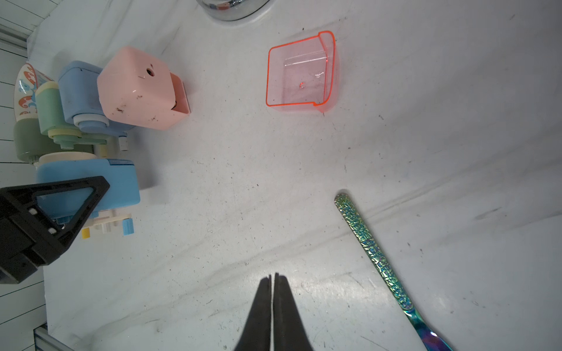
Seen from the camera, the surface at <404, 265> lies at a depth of 16.8 centimetres.
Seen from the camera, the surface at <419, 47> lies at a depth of 16.0 centimetres.
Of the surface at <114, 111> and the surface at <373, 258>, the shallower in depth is the surface at <373, 258>.
